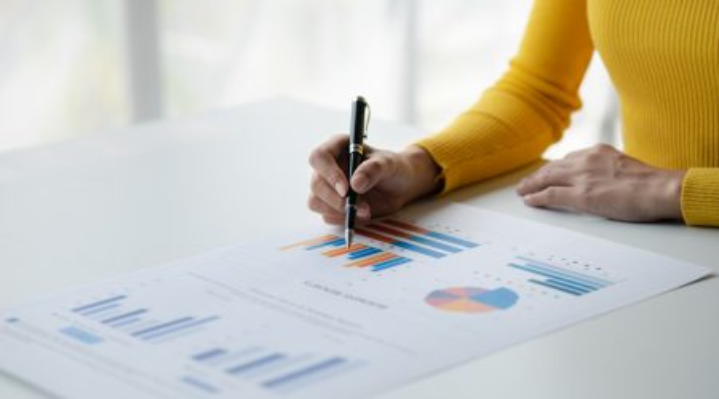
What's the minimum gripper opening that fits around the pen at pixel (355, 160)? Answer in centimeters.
Around 1.1 centimeters

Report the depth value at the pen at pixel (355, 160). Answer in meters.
Around 1.726 meters

